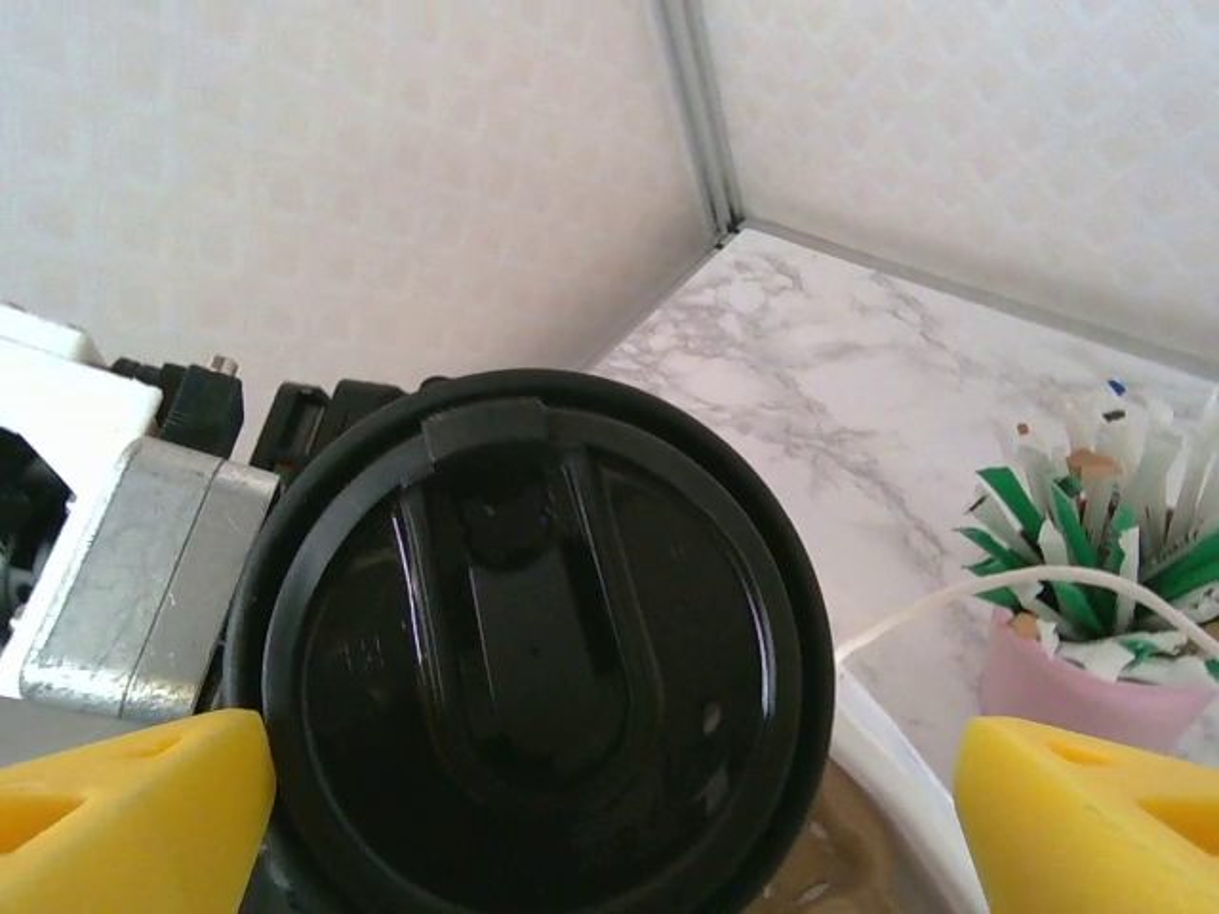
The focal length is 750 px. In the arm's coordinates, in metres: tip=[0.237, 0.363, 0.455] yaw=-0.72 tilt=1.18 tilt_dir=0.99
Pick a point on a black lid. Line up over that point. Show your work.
Black lid: at (543, 665)
Going straight down, the gripper lands at: (612, 748)
Error right in the image ~ -0.006 m
Error up in the image ~ 0.008 m
Image right, in the arm's axes = (cos(yaw), sin(yaw)) = (cos(-0.72), sin(-0.72)) = (0.752, -0.659)
Image up, in the arm's axes = (-sin(yaw), cos(yaw)) = (0.659, 0.752)
Move = error right * image right + error up * image up = -0.006 * (0.752, -0.659) + 0.008 * (0.659, 0.752) = (0.001, 0.010) m
New position = tip + move = (0.237, 0.363) + (0.001, 0.010) = (0.238, 0.373) m
Distance to move = sqrt(0.001**2 + 0.010**2) = 0.010 m
Lined up to begin with (within 0.02 m)? 0.010 < 0.02, so yes
